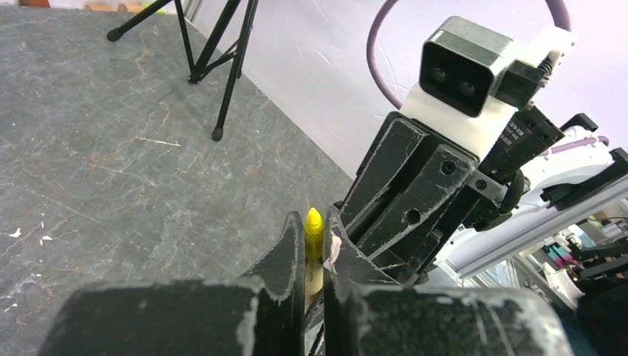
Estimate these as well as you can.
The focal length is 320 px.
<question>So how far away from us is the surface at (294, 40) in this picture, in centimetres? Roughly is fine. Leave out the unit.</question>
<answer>79</answer>
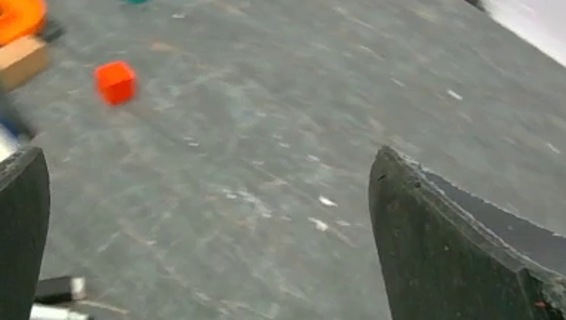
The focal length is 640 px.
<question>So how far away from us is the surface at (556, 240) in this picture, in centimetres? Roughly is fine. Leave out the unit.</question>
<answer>10</answer>
